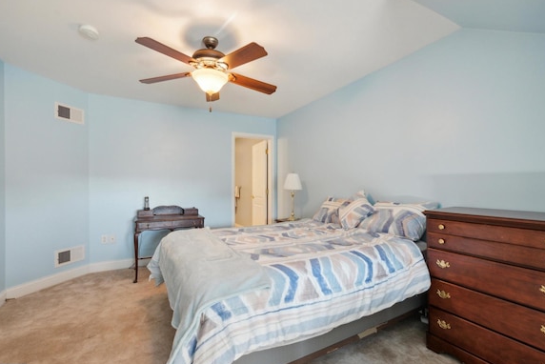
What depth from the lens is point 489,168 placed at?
6.33 ft

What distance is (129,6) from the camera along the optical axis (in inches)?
64.5

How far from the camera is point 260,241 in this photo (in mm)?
2086

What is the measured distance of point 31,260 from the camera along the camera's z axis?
265cm

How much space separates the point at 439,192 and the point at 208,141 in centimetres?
341

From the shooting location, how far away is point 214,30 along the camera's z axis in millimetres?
1918

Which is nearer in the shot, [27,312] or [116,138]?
[27,312]

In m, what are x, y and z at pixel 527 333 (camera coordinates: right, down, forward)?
(1.41, 0.84, 1.33)

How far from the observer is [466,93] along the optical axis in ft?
6.78

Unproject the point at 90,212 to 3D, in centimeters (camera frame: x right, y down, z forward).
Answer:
(-265, 45, 328)

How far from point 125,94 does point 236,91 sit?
165 cm

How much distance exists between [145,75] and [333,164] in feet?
8.90

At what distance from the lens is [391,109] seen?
266cm

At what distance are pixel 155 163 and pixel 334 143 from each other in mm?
2820

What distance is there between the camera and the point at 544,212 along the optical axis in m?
1.62

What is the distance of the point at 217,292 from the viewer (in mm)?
1146

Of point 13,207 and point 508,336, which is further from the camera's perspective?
point 13,207

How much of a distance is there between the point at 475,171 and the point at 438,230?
728 millimetres

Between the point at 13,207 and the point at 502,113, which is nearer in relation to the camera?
the point at 502,113

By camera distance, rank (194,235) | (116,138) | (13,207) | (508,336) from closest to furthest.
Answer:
(508,336) → (194,235) → (13,207) → (116,138)

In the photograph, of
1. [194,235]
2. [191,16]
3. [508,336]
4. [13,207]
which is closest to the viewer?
[508,336]

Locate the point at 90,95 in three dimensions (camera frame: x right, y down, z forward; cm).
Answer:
(-264, -125, 327)

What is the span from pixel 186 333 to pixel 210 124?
361 centimetres
